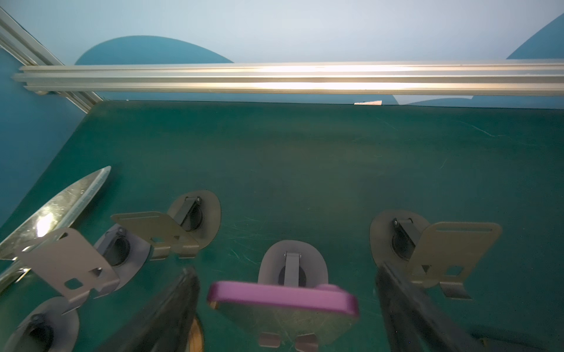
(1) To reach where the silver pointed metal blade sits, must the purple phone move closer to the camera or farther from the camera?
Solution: Farther
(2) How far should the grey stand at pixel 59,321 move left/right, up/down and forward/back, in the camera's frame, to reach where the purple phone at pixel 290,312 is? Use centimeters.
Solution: Right: 27.2 cm; up: 11.6 cm; back: 14.8 cm
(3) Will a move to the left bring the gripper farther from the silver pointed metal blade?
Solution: No
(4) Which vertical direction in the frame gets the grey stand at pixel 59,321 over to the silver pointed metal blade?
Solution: Up
